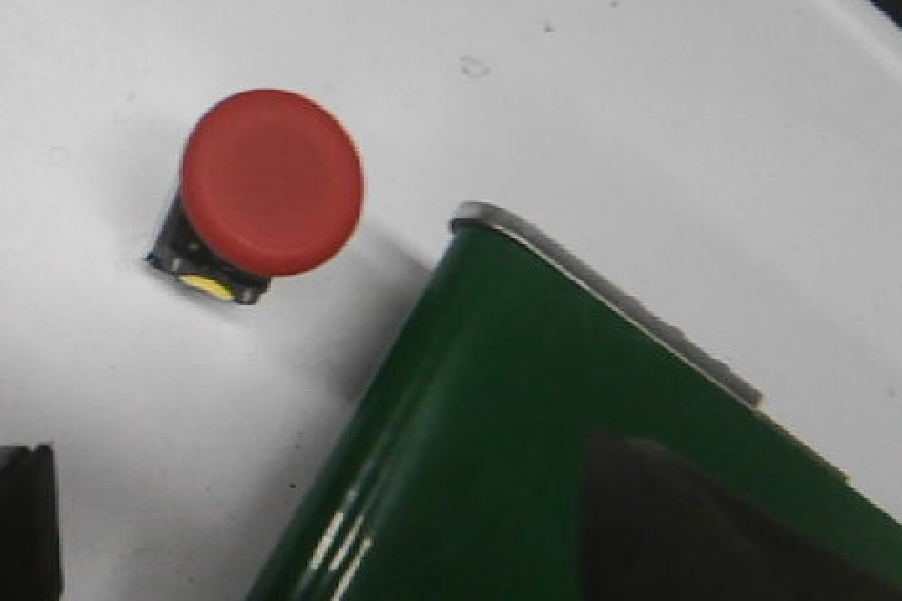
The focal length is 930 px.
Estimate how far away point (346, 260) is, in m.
0.27
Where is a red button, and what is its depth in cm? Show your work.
Location: (273, 186)
Edge pixels: (272, 90), (272, 275)
Size in the image = 275 - 90 = 185 px
True size ≈ 3.8 cm
Distance from the camera = focal length × true size / size in the image = 930 × 3.8 / 185 = 19.1 cm
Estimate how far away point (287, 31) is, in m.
0.27
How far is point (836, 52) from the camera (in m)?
0.33
